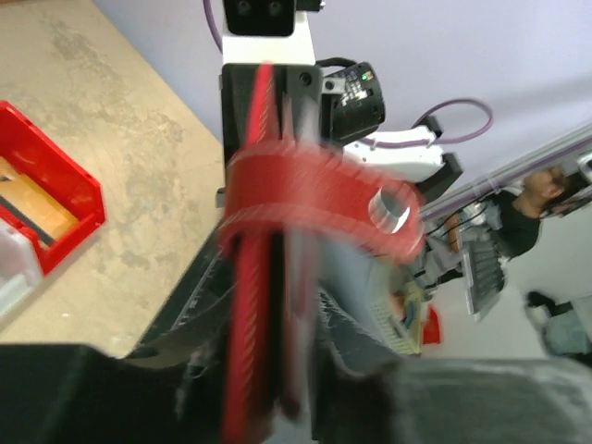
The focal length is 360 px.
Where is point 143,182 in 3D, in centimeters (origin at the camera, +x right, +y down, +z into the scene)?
(-27.6, -7.5, 63.1)

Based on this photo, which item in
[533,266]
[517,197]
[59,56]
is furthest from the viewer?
[533,266]

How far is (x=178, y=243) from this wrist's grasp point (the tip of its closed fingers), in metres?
0.527

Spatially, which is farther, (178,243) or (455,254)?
(455,254)

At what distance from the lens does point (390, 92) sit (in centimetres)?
74.9

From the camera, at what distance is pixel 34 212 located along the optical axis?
45.7 centimetres

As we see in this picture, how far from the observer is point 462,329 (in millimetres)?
3235

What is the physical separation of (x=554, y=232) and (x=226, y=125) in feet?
9.813

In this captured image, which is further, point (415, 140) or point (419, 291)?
point (419, 291)

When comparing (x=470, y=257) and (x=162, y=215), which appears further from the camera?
(x=470, y=257)

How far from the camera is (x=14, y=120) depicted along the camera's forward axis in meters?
0.429

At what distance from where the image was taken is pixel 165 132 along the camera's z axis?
72.9cm

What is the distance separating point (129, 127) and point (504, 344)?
316.4 cm

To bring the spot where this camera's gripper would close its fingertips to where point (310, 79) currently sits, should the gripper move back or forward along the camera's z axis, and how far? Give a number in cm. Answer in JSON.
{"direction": "forward", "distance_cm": 6.6}

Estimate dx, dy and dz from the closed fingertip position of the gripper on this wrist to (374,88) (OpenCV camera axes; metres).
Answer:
(0.070, -0.140, 0.153)

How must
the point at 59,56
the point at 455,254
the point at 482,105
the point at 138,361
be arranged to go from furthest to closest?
the point at 455,254 > the point at 482,105 > the point at 59,56 > the point at 138,361

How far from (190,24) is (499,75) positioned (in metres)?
0.639

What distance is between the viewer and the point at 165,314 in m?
0.555

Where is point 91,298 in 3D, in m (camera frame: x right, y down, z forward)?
(-0.282, 0.098, 0.479)

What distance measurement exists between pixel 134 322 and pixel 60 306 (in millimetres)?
98

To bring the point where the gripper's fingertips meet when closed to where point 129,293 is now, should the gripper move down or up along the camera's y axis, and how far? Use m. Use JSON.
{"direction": "down", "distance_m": 0.075}

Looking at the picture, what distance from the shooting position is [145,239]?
585 mm

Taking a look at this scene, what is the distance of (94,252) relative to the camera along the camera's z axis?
51.0 cm

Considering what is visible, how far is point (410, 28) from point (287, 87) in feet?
1.932

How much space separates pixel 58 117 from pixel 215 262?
0.347 meters

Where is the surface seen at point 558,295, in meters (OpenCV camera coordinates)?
(2.083, 0.568, 2.875)

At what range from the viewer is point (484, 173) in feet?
2.661
